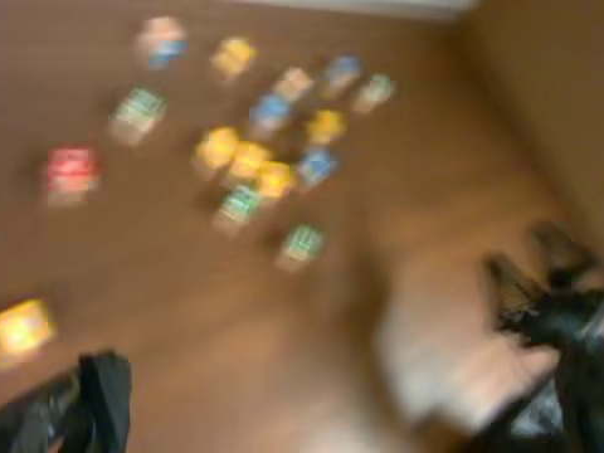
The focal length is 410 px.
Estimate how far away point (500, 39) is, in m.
0.982
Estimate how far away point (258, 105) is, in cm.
59.7
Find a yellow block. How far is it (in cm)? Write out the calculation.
Position in the image: (15, 330)
Edge pixels: (5, 310), (28, 360)
Size in pixels = sqrt((28 - 5)^2 + (360 - 310)^2) = 55 px
Real size: about 4.8 cm
Depth = focal length * real size / size in pixels = 410 * 4.8 / 55 = 35.8 cm
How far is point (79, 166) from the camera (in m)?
0.430
